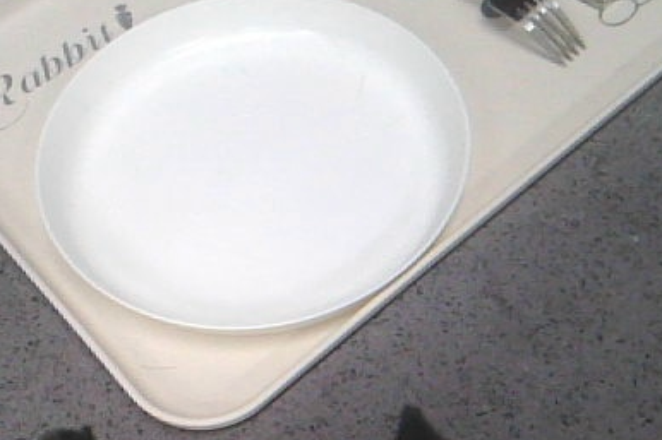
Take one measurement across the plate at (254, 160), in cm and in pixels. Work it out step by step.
True size ≈ 18.2 cm
Opposite edges: (36, 161), (467, 161)
Apparent size = 467 − 36 = 431 px
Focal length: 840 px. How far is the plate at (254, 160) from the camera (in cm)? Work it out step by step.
Depth = focal length × true size ÷ apparent size = 840 × 18.2 ÷ 431 = 35.5 cm
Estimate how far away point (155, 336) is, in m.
0.334
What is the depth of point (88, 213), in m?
0.365
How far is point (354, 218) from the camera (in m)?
0.351
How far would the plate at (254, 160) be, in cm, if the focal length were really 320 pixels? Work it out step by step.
Depth = focal length × true size ÷ apparent size = 320 × 18.2 ÷ 431 = 13.5 cm
